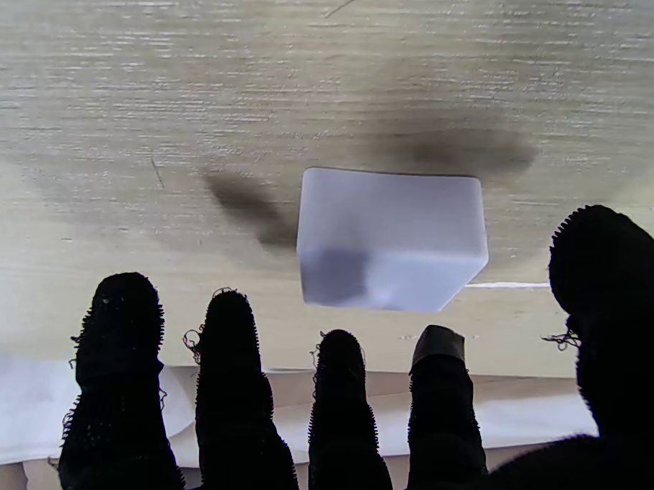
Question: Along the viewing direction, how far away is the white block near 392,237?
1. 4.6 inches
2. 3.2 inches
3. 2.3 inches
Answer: 1.

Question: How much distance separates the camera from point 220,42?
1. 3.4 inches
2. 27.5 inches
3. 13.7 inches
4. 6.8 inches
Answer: 1.

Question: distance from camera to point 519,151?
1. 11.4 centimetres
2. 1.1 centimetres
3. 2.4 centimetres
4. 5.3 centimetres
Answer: 1.

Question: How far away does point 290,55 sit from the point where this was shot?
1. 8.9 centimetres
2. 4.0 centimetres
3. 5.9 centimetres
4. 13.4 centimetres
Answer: 1.

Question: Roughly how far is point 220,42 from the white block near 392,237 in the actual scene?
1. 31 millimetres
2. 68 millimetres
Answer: 2.

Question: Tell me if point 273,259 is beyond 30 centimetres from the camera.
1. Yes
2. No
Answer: 2.

